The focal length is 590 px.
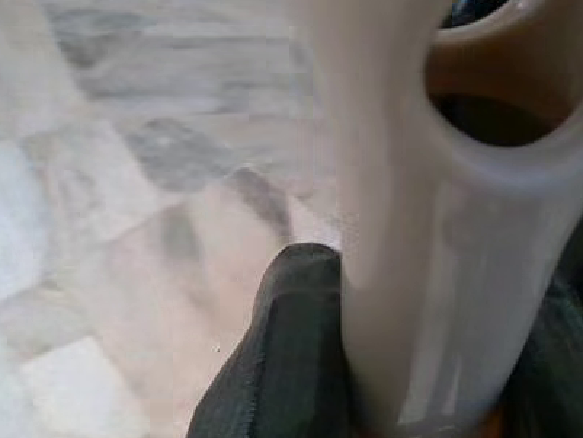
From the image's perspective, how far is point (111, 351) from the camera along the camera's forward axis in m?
0.90

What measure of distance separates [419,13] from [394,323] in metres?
0.03

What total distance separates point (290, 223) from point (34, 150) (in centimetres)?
49.1

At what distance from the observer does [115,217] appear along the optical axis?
1067mm

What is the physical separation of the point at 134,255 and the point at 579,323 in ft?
3.27

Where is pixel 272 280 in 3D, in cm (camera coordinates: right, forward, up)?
(-0.2, 8.2, -0.8)

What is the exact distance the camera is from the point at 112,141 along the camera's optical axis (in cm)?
119.1

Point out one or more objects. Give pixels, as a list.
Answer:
- handle [474, 178]

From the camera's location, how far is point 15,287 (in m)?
0.96

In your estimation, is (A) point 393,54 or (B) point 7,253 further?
(B) point 7,253

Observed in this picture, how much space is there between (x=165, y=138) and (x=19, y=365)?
0.51 m

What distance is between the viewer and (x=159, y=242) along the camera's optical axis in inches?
41.02

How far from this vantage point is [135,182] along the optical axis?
3.697 feet

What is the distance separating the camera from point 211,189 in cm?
113.5

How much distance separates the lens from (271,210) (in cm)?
111.6

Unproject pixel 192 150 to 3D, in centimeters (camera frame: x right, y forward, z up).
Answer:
(-19.1, 119.9, 13.4)

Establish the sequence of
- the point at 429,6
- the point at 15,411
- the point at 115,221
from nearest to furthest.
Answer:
the point at 429,6 < the point at 15,411 < the point at 115,221

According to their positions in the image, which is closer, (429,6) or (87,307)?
(429,6)
